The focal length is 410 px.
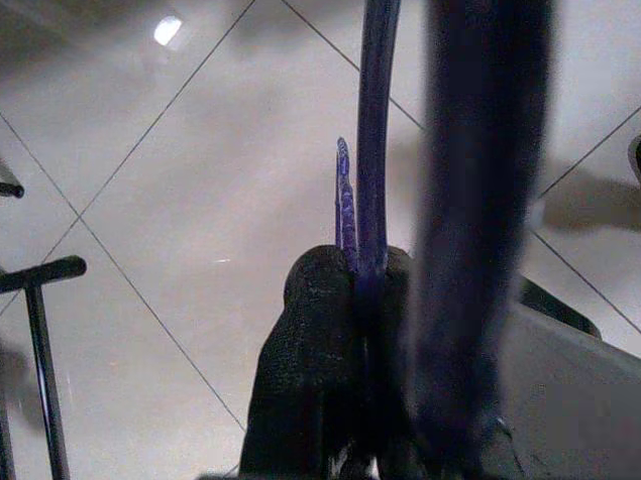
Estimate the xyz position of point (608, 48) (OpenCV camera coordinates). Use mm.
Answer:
(393, -262, 556)

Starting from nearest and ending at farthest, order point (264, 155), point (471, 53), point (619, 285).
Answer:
point (471, 53) < point (619, 285) < point (264, 155)

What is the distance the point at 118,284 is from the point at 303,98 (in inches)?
19.58

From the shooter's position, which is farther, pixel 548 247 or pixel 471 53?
pixel 548 247

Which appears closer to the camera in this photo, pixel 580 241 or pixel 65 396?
pixel 580 241

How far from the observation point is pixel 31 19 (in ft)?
2.86

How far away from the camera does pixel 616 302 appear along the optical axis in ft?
1.85

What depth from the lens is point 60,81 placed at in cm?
85.0

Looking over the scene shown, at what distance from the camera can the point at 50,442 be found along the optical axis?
0.82 m

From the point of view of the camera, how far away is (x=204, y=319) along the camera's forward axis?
0.73m

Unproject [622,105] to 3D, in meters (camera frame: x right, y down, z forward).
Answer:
(0.409, -0.183, 0.552)

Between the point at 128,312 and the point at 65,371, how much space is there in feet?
0.68

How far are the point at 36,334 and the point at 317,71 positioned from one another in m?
0.76

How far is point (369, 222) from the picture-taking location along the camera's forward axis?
0.08 metres

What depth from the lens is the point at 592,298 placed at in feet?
1.89

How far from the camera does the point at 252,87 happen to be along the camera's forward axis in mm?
711

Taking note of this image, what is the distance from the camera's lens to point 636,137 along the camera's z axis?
21.60 inches

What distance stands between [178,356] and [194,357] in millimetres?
35

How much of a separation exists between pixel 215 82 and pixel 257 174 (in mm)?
192

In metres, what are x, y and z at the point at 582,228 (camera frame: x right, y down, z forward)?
(0.368, -0.016, 0.573)

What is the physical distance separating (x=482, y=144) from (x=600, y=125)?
622 mm

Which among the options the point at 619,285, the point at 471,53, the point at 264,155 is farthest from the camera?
the point at 264,155

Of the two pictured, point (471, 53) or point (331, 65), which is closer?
point (471, 53)
